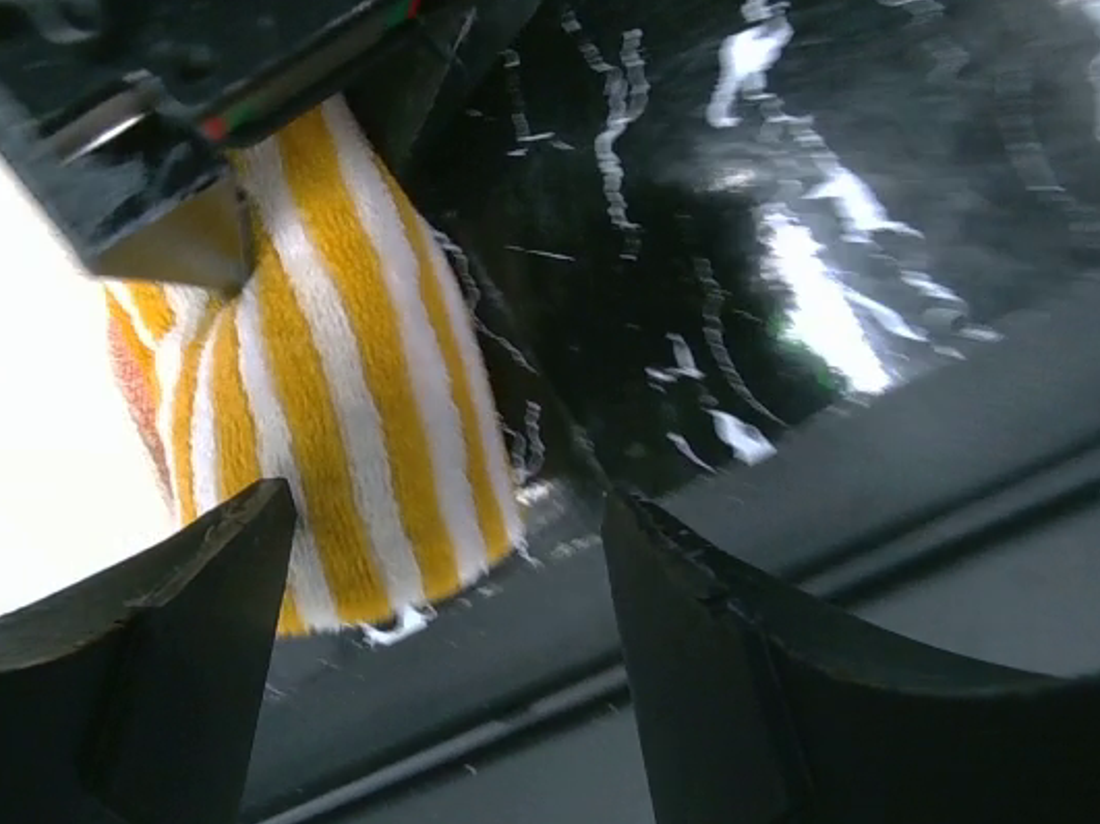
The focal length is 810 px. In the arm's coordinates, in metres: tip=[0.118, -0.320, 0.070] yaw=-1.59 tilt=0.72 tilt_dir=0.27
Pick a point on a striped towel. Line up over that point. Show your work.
Striped towel: pixel (336, 379)
Going straight down, the gripper lands at: (454, 502)
Error right in the picture ~ -0.018 m
Error up in the picture ~ 0.025 m
Picture right, in the arm's axes = (cos(yaw), sin(yaw)) = (cos(-1.59), sin(-1.59)) = (-0.019, -1.000)
Picture up, in the arm's axes = (-sin(yaw), cos(yaw)) = (1.000, -0.019)
Move = error right * picture right + error up * picture up = -0.018 * (-0.019, -1.000) + 0.025 * (1.000, -0.019) = (0.025, 0.018) m
Target = tip + move = (0.118, -0.320) + (0.025, 0.018) = (0.143, -0.302) m
Length of the move = sqrt(0.025**2 + 0.018**2) = 0.031 m
Lined up to begin with (within 0.02 m)? 0.031 >= 0.02, so no
